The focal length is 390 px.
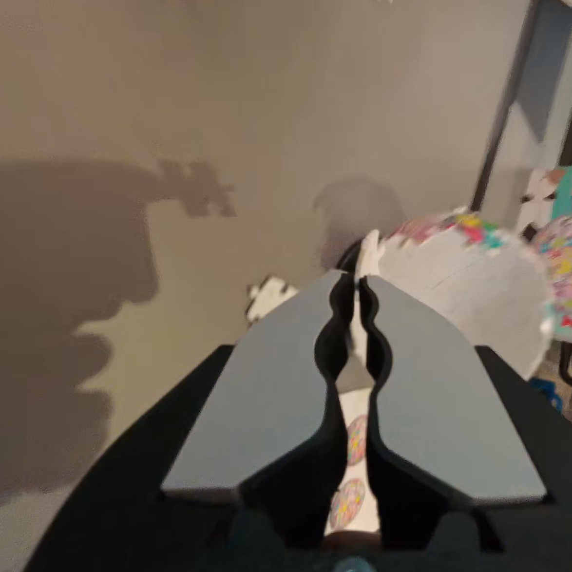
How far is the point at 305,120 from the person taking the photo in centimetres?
25.1

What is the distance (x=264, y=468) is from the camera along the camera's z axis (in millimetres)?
66

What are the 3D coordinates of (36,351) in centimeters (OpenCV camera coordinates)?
(-10.2, 2.9, 18.9)

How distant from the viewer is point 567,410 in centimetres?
294.4

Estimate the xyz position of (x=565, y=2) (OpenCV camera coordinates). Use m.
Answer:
(0.333, -0.336, 0.432)

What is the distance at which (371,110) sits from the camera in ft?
0.921

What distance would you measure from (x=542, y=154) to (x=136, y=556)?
1.850ft

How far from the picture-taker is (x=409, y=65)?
297mm

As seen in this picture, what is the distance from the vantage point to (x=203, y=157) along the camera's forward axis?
21.9cm

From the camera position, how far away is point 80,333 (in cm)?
19.7

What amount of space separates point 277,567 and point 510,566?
30 mm

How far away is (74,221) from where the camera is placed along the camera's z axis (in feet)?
0.627

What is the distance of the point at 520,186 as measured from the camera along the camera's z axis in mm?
432

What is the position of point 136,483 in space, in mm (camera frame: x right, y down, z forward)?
(-23, 33, 68)

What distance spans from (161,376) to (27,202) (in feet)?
0.317
